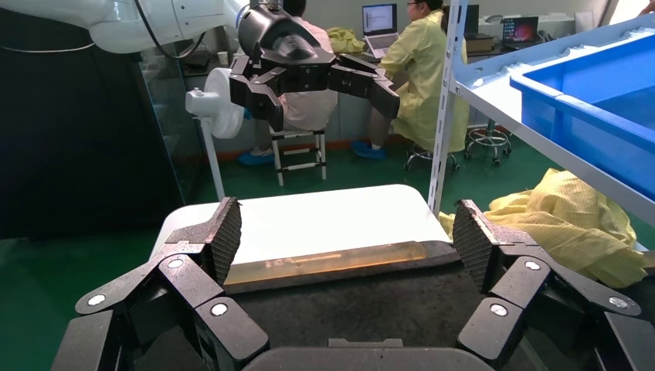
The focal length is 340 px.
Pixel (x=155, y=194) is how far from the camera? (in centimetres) 182.8 cm
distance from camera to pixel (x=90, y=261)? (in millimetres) 1795 mm
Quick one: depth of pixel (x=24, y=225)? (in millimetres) 1803 mm
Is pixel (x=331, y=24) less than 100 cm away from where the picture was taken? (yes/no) No
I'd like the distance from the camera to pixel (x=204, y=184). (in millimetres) 2350 mm
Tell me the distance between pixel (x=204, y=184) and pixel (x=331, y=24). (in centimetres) 149.2 cm
